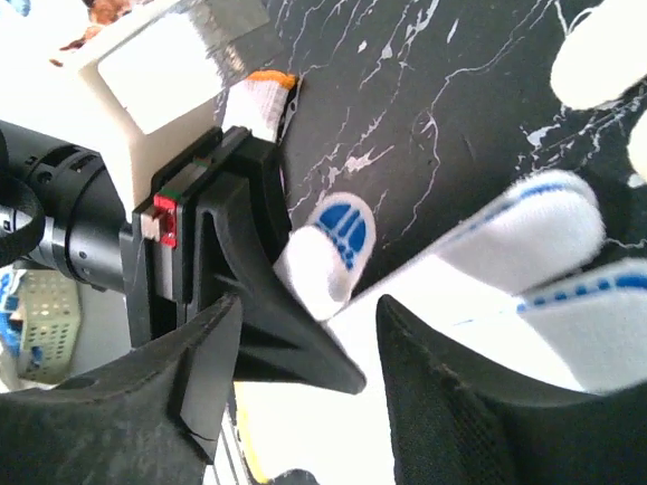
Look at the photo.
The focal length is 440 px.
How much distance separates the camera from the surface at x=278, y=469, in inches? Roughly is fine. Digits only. 10
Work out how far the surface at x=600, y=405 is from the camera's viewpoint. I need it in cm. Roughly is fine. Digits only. 4
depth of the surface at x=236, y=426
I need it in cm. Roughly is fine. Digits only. 32
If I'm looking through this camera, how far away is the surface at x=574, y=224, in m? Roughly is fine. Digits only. 0.15
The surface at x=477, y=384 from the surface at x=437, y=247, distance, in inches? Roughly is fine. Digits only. 5
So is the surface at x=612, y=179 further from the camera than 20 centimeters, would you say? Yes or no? no
